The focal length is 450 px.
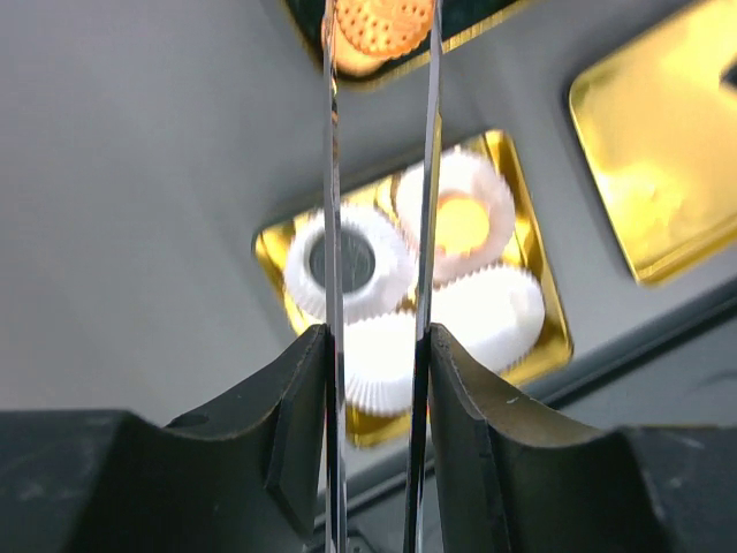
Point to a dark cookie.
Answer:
[347, 264]

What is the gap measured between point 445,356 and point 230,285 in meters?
0.25

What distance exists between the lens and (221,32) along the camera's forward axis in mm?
278

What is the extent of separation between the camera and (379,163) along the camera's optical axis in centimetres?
31.2

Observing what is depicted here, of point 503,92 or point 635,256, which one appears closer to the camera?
point 503,92

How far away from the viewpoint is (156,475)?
0.140 ft

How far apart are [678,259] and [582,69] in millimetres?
174

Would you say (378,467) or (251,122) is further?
(378,467)

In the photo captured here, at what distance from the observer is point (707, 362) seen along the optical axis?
396mm

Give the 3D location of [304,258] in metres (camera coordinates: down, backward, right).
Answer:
(-0.013, -0.307, -0.047)

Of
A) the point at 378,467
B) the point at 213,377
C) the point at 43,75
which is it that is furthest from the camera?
the point at 378,467

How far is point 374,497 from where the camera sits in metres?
0.40

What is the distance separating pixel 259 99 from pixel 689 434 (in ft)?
1.00

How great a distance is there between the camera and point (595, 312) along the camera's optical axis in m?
0.37

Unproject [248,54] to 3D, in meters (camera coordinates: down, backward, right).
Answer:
(-0.141, -0.283, -0.080)

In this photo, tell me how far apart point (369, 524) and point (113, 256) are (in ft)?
1.01

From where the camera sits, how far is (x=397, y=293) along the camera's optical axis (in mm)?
314

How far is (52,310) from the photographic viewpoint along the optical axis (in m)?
0.32

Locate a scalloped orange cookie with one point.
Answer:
(385,23)
